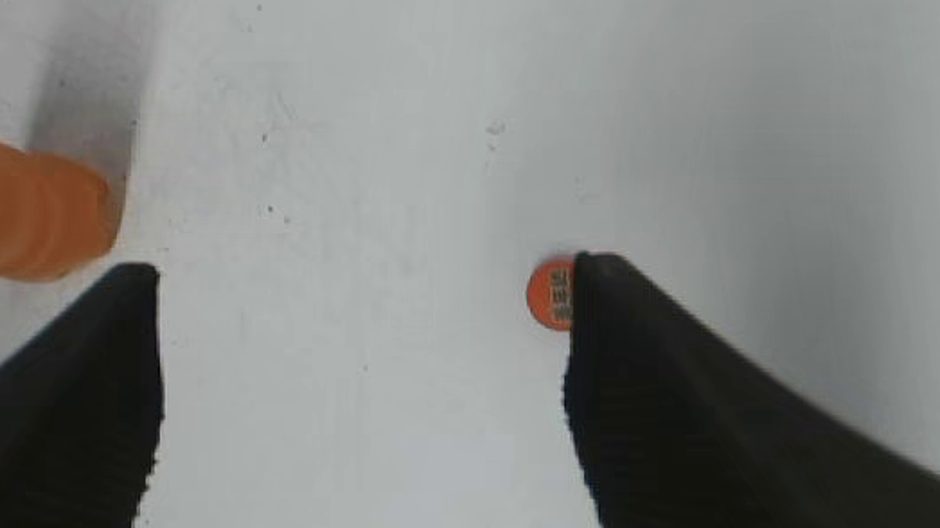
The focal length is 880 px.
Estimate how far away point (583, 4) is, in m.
0.395
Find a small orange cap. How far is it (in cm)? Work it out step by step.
Pixel: (552, 282)
Endpoints: (550, 259), (550, 327)
Apparent size = 327 - 259 = 68 px
True size: about 2.8 cm
Depth = focal length * true size / apparent size = 880 * 2.8 / 68 = 36.2 cm
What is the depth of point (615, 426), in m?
0.101
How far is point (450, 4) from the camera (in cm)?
41.0
